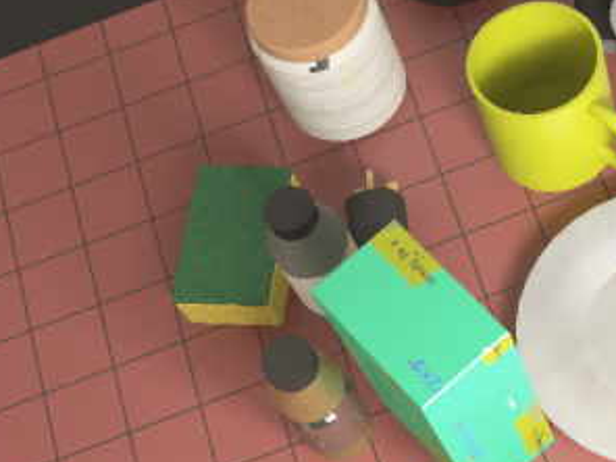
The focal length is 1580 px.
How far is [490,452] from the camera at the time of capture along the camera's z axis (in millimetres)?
890

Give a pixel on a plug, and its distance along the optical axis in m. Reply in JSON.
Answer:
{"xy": [373, 211], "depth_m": 1.003}

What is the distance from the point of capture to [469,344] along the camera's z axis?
2.641 feet

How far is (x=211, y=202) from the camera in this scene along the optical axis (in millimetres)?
1043

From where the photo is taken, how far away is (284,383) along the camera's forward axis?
0.883 m

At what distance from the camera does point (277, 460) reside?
987mm

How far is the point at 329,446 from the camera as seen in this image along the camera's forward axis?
0.952m

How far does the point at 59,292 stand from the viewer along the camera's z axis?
1.089 m

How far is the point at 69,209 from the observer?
1118 mm
